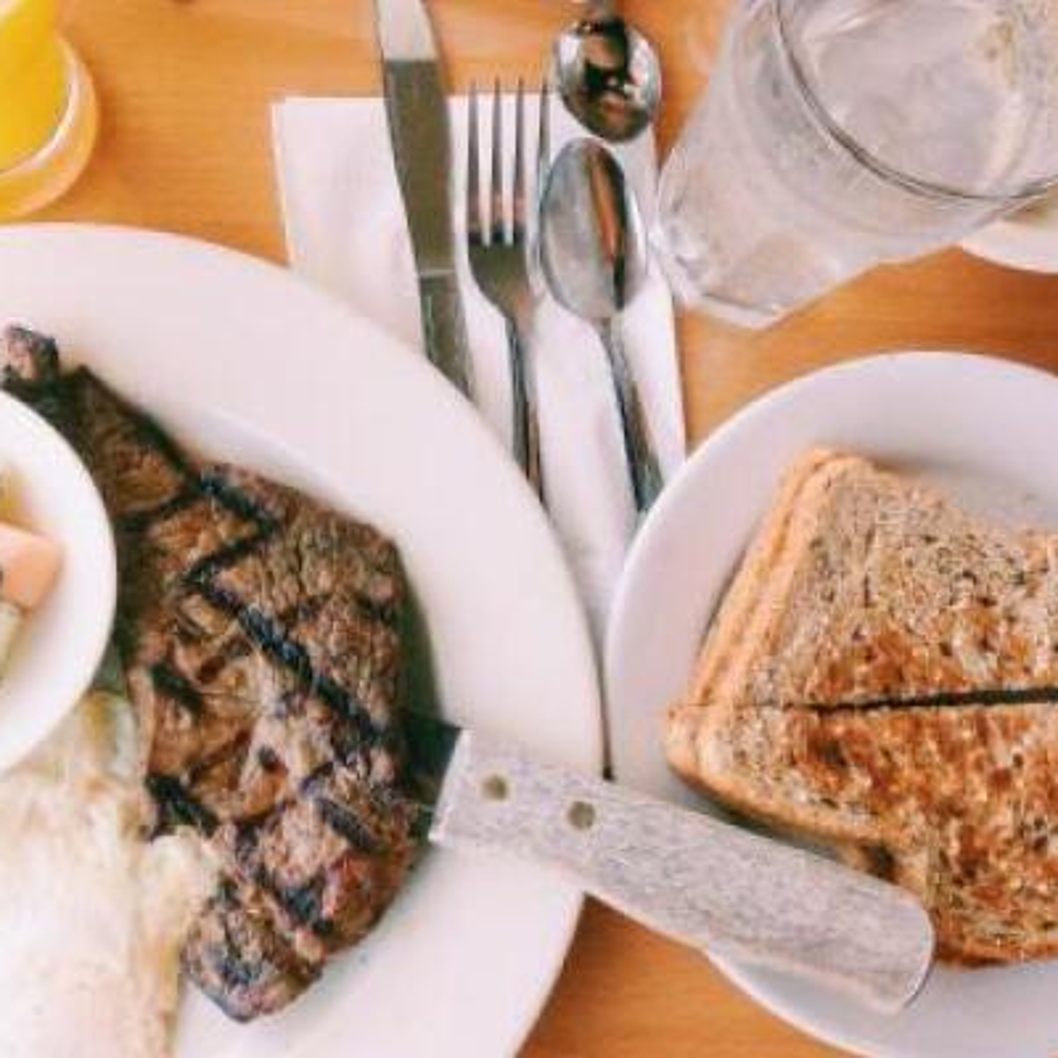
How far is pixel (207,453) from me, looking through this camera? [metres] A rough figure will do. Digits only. 0.63
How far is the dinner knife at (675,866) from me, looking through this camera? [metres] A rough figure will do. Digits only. 0.59
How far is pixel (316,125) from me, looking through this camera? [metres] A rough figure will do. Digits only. 0.64
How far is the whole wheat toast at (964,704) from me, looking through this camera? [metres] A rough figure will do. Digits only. 0.62
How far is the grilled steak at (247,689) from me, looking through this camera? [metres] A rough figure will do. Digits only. 0.61
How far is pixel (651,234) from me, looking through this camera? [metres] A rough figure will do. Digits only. 0.66
